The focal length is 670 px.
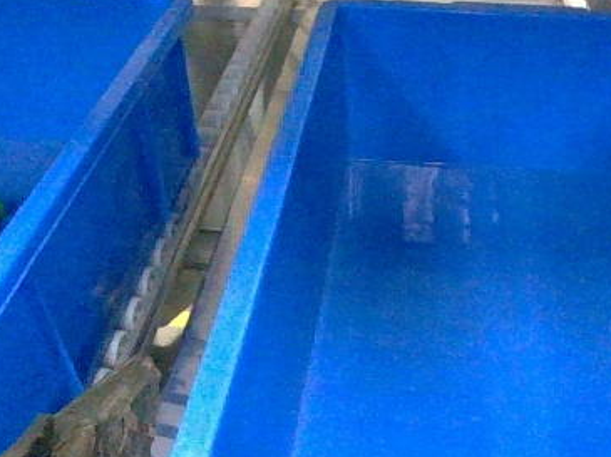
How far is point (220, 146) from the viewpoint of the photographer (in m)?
0.65

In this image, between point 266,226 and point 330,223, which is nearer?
point 266,226

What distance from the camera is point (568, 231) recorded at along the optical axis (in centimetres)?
62.0

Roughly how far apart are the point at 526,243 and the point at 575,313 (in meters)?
0.09

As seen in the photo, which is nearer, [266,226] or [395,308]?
[266,226]

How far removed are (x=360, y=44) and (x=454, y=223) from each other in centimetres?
19.8

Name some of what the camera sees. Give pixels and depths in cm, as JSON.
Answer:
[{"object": "empty blue bin", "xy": [248, 323], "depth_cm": 33.7}]

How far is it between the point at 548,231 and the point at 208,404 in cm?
43.4

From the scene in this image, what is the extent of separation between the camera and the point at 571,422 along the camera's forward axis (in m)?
0.46

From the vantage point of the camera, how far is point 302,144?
0.49 meters

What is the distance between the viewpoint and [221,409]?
0.29 m

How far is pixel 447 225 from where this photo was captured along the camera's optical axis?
635mm

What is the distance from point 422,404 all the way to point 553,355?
115 mm

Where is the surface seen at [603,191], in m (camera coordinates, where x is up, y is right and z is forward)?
(0.038, 0.307, 0.663)

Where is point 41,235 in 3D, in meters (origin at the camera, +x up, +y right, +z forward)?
(-0.004, -0.152, 0.399)

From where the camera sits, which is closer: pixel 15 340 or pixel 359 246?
pixel 15 340

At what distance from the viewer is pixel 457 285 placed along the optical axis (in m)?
0.57

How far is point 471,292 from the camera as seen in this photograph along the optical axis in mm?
567
